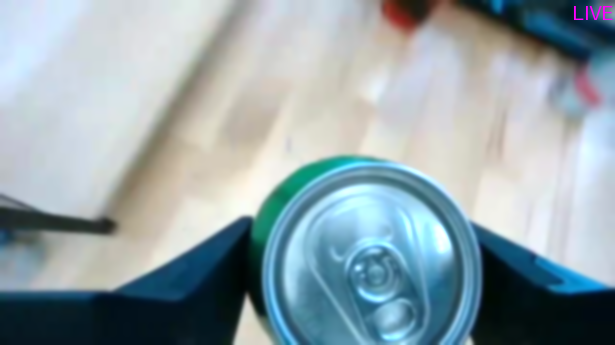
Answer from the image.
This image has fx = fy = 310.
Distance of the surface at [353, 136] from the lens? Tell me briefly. Close to 33.7 centimetres.
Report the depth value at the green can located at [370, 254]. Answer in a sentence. I'd say 7.8 centimetres.
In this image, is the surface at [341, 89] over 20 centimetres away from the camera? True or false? true
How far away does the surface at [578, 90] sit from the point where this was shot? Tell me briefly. Approximately 36.8 centimetres.
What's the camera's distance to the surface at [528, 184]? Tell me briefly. Looks like 36.0 centimetres.
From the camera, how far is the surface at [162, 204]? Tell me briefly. Approximately 28.7 centimetres.
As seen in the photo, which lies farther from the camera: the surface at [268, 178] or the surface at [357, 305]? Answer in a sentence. The surface at [268, 178] is more distant.
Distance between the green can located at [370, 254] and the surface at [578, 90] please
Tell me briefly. About 43.9 centimetres apart.
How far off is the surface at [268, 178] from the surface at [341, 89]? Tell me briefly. Best guess: 13.0 centimetres.
